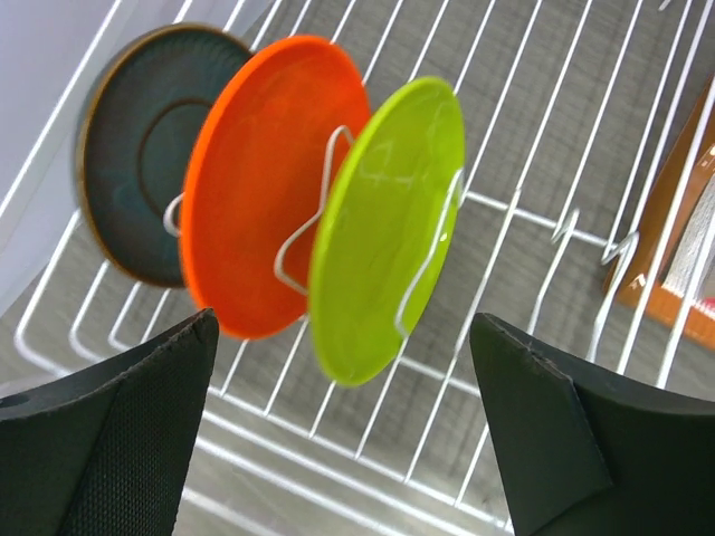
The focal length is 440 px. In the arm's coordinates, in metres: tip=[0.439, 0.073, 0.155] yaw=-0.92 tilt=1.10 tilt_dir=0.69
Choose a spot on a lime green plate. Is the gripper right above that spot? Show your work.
Lime green plate: pixel (349, 323)
Where the gripper would land: (356, 335)
Error right in the picture: about -0.003 m
Error up in the picture: about 0.005 m
Picture right, in the arm's axes = (cos(yaw), sin(yaw)) = (cos(-0.92), sin(-0.92)) = (0.606, -0.796)
Picture up, in the arm's axes = (-sin(yaw), cos(yaw)) = (0.796, 0.606)
Move = error right * picture right + error up * picture up = -0.003 * (0.606, -0.796) + 0.005 * (0.796, 0.606) = (0.002, 0.005) m
New position = tip + move = (0.439, 0.073) + (0.002, 0.005) = (0.441, 0.078) m
Length of the move = sqrt(0.002^2 + 0.005^2) = 0.005 m
Lined up (within 0.02 m)? 0.005 < 0.02, so yes
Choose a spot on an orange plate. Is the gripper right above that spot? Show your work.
Orange plate: pixel (251, 189)
Where the gripper would land: (356, 335)
Error right in the picture: about -0.044 m
Error up in the picture: about 0.061 m
Picture right, in the arm's axes = (cos(yaw), sin(yaw)) = (cos(-0.92), sin(-0.92)) = (0.606, -0.796)
Picture up, in the arm's axes = (-sin(yaw), cos(yaw)) = (0.796, 0.606)
Move = error right * picture right + error up * picture up = -0.044 * (0.606, -0.796) + 0.061 * (0.796, 0.606) = (0.022, 0.072) m
New position = tip + move = (0.439, 0.073) + (0.022, 0.072) = (0.461, 0.145) m
Length of the move = sqrt(0.022^2 + 0.072^2) = 0.075 m
Lined up (within 0.02 m)? 0.075 >= 0.02, so no
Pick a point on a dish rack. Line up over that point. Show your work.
Dish rack: pixel (577, 92)
Where the gripper would land: (356, 335)
Error right in the picture: about 0.148 m
Error up in the picture: about 0.171 m
Picture right, in the arm's axes = (cos(yaw), sin(yaw)) = (cos(-0.92), sin(-0.92)) = (0.606, -0.796)
Picture up, in the arm's axes = (-sin(yaw), cos(yaw)) = (0.796, 0.606)
Move = error right * picture right + error up * picture up = 0.148 * (0.606, -0.796) + 0.171 * (0.796, 0.606) = (0.226, -0.014) m
New position = tip + move = (0.439, 0.073) + (0.226, -0.014) = (0.665, 0.059) m
Length of the move = sqrt(0.226^2 + (-0.014)^2) = 0.226 m
Lined up before the move (within 0.02 m)? 0.226 >= 0.02, so no
